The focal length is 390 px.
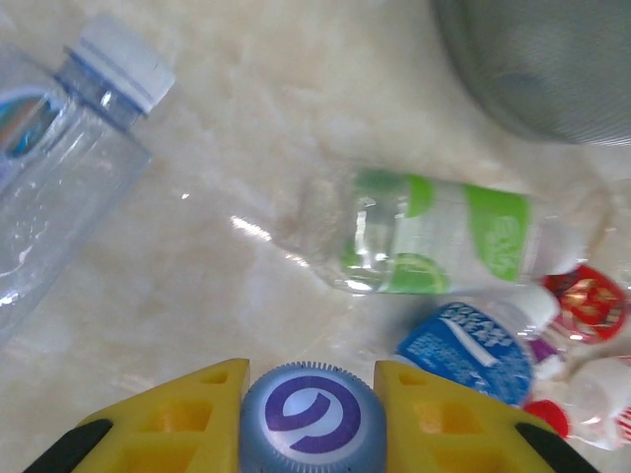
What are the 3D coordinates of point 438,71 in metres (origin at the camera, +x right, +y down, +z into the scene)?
(0.073, -0.095, 0.217)

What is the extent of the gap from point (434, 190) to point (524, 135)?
0.393 ft

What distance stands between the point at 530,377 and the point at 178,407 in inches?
7.87

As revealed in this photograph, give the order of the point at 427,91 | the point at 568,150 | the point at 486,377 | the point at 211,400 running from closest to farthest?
the point at 211,400 → the point at 486,377 → the point at 427,91 → the point at 568,150

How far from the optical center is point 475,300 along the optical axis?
0.770ft

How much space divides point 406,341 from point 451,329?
2.6 centimetres

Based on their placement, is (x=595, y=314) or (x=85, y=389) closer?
(x=85, y=389)

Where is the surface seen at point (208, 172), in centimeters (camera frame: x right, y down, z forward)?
(-4.8, -3.2, 18.4)

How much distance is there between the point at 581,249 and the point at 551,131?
0.231 feet

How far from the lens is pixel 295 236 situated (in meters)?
0.206

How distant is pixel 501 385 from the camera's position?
0.642 ft

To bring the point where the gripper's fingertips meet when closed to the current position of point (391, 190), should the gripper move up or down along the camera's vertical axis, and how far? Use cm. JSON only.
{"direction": "up", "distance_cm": 5.4}

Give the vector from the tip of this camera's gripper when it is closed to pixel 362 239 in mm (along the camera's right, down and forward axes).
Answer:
(21, -34, 65)

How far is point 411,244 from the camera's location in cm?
16.3

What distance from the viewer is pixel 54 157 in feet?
0.439

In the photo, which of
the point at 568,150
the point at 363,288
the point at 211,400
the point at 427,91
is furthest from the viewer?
the point at 568,150

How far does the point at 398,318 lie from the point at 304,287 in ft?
0.224

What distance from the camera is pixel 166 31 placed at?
16.7 cm

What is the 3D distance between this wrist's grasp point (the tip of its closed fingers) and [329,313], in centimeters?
13.0

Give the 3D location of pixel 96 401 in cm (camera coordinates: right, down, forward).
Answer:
(-10.4, 7.9, 18.7)

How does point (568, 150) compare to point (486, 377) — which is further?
point (568, 150)

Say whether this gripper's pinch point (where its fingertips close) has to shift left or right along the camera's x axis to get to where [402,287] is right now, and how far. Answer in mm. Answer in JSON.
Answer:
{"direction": "right", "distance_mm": 40}

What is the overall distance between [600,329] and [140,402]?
26.5cm

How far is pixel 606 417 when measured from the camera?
28.9 cm

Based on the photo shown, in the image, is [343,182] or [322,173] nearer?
[343,182]

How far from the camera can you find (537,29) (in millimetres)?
162

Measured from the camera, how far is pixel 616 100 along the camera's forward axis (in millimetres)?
163
